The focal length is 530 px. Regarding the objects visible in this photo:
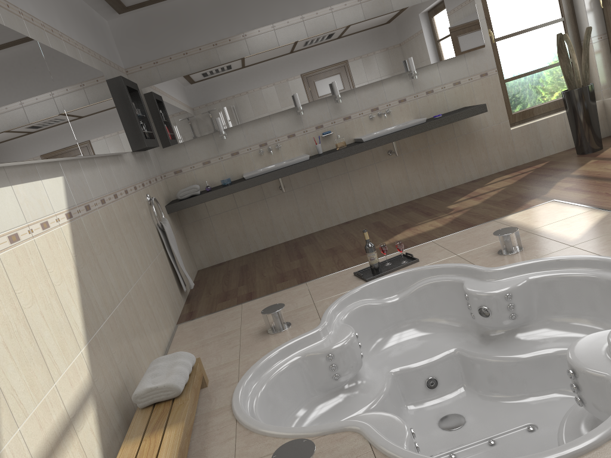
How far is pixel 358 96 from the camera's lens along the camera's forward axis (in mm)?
5443

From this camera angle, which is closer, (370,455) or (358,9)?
(370,455)

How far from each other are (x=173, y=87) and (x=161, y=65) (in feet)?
0.86

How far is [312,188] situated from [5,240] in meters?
3.87

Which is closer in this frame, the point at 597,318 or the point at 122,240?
the point at 597,318

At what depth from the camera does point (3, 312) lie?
1.73 meters

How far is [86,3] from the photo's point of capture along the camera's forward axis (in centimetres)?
443

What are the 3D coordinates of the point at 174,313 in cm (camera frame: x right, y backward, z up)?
(-98, -397, -64)

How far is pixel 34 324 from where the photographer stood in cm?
190

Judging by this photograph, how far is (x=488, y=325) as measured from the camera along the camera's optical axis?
9.75ft

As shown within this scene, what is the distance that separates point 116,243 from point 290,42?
10.0 ft

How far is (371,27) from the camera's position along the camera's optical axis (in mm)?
5264

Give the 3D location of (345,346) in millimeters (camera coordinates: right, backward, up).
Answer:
(213, -2846, -634)

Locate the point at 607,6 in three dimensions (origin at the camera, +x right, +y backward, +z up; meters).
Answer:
(3.11, -5.45, 2.29)

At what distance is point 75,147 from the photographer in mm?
2702

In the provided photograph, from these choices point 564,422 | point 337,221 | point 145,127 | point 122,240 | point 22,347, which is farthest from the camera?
point 337,221

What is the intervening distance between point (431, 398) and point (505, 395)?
418 mm

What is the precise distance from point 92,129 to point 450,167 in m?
3.80

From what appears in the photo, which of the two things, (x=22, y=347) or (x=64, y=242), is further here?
(x=64, y=242)

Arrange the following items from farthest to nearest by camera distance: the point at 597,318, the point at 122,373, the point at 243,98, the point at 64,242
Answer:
the point at 243,98 > the point at 597,318 > the point at 122,373 > the point at 64,242

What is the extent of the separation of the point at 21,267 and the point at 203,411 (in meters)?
1.05

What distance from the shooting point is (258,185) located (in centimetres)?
548

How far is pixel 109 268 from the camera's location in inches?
113
